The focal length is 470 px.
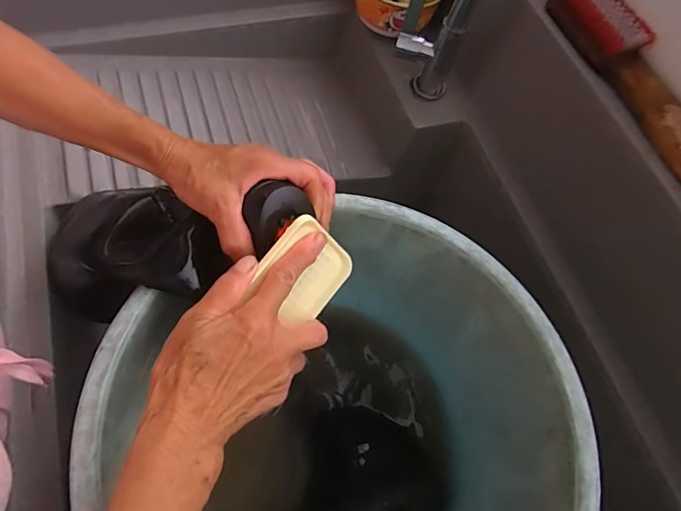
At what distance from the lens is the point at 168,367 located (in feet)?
0.862

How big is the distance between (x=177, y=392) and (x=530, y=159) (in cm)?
41.1

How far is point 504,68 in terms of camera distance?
19.93 inches

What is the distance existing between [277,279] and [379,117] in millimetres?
388

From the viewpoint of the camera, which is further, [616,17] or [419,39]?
[419,39]

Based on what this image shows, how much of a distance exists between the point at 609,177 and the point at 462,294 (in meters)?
0.160

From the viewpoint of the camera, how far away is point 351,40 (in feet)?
2.002

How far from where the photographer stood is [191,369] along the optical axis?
0.260 m

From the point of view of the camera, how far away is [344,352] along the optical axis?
0.531 m

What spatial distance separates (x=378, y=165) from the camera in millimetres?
626

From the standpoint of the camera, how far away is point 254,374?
0.904 ft

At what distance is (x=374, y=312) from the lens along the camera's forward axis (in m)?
0.501

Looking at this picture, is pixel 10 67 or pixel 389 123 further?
pixel 389 123

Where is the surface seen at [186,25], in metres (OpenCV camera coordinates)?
(-0.195, -0.289, 0.563)

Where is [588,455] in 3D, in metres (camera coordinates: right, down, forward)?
(0.163, 0.132, 0.327)

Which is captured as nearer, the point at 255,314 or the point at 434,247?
the point at 255,314

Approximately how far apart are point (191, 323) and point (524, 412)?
0.878 ft

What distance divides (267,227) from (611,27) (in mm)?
356

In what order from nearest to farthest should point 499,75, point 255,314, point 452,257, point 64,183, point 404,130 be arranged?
point 255,314 < point 452,257 < point 64,183 < point 499,75 < point 404,130

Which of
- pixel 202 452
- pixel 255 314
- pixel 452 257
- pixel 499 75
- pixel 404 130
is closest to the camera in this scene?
pixel 202 452

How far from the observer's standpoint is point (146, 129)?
316 millimetres

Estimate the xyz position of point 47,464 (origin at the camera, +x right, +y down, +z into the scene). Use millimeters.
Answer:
(-229, 164, 351)

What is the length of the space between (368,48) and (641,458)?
1.733 feet
